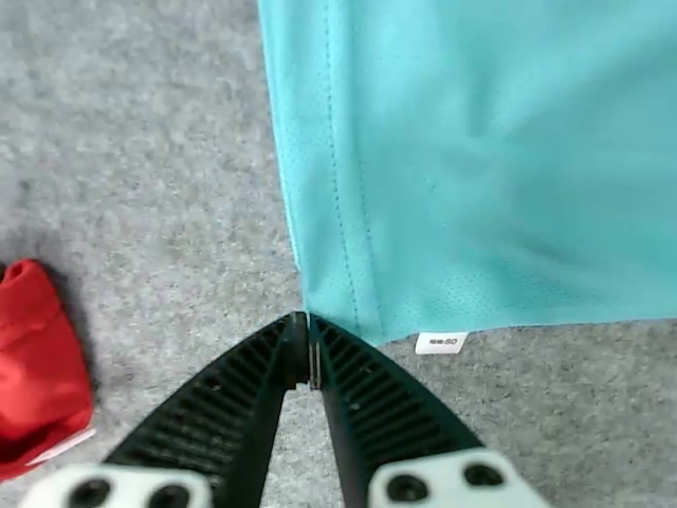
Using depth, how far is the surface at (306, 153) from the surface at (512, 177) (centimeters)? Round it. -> About 6 cm.
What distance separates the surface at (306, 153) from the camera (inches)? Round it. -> About 5 in.
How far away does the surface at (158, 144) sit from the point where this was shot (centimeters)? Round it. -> About 13 cm.
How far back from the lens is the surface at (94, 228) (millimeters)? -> About 140 mm.
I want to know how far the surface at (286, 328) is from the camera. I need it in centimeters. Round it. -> About 12 cm.
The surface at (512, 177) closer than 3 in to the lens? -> No.
